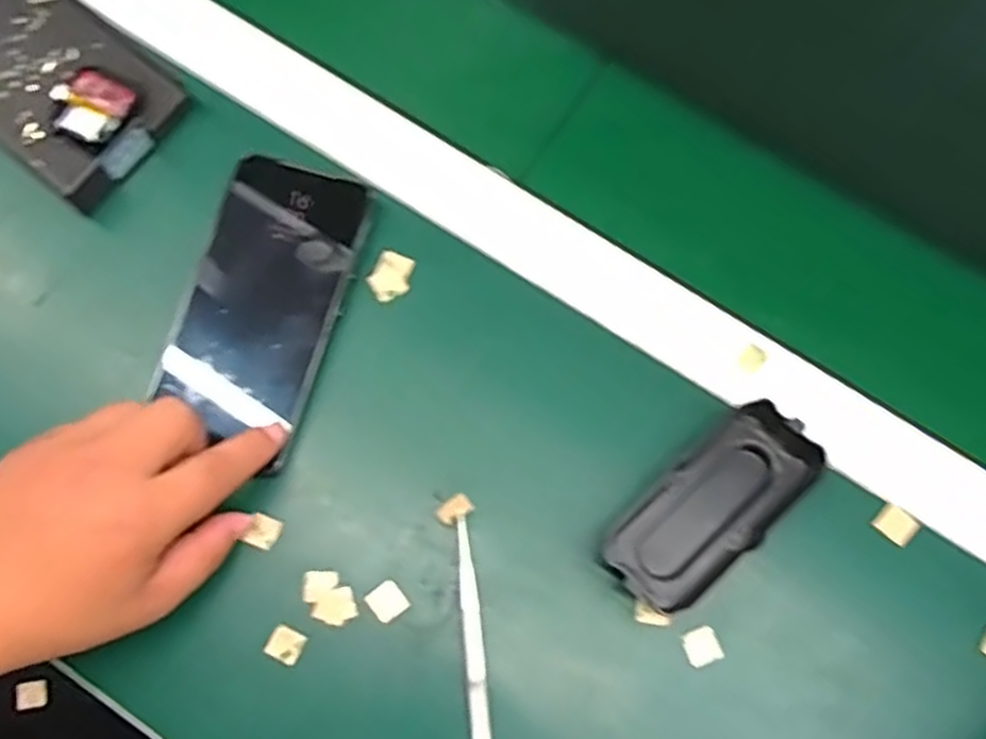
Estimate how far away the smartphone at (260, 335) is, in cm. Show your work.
Edges: (311, 172), (211, 443)
Physical size across the view ≈ 15.0 cm
Size in pixels = sqrt((311 - 211)^2 + (443 - 172)^2) = 289 px
Focal length ≈ 820 px
Distance = focal length * physical size / size in pixels = 820 * 15.0 / 289 = 42.6 cm
